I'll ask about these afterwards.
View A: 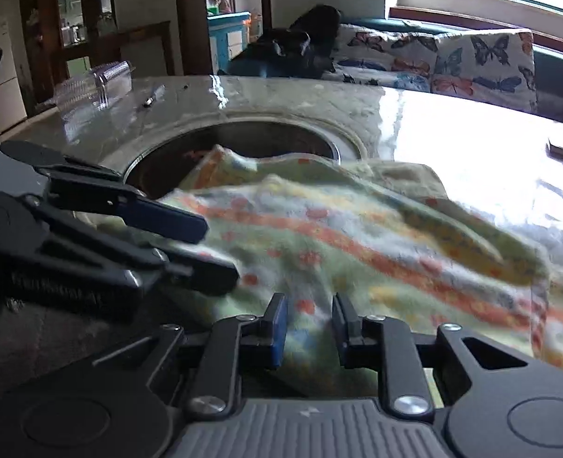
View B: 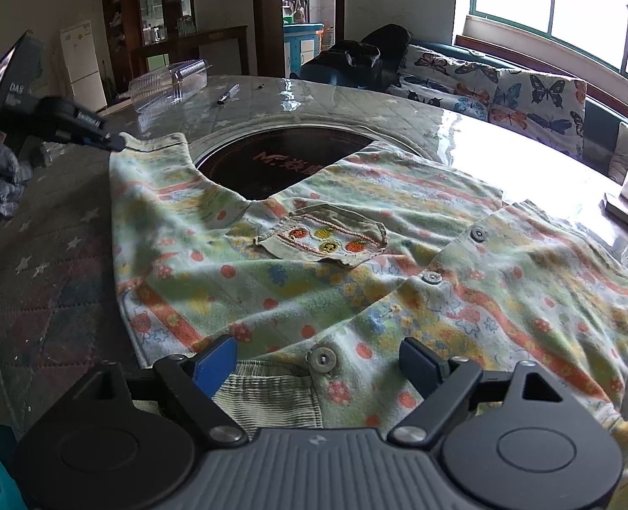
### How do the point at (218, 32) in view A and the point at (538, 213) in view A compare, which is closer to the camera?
The point at (538, 213) in view A.

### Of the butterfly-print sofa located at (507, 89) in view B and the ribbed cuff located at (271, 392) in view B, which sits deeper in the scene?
The butterfly-print sofa.

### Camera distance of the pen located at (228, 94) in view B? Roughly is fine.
0.53 m.

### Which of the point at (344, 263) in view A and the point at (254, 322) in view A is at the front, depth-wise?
The point at (254, 322) in view A.

